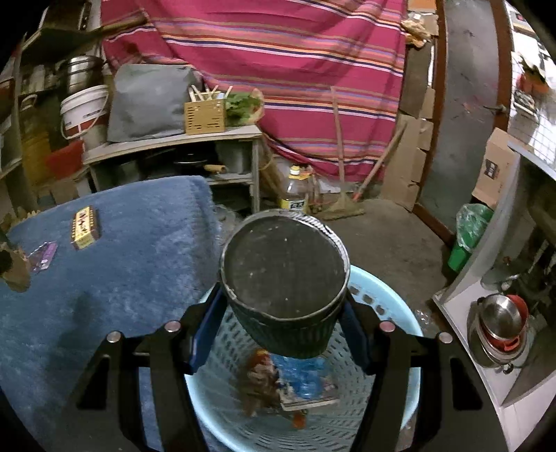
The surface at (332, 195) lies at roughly 138 cm from the camera.
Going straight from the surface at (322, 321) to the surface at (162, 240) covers 28 cm.
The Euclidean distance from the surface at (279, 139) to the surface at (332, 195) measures 51 cm.
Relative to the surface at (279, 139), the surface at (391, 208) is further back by 26 cm.
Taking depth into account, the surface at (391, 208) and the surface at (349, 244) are 61 cm apart.
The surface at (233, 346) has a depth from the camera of 27 cm.
